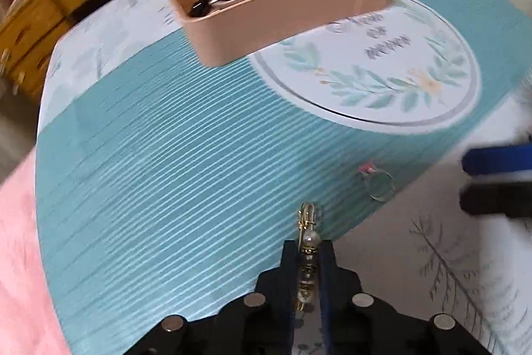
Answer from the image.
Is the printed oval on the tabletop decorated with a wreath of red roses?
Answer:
No, mostly pale green-blue leaves.
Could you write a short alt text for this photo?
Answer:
A black gripper is positioned around a beaded pin on a patterned tabletop, with a ring lying nearby.
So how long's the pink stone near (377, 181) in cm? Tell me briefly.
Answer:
About 2.4 centimetres.
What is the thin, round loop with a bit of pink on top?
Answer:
It looks like a ring with a pink stone or ornament.
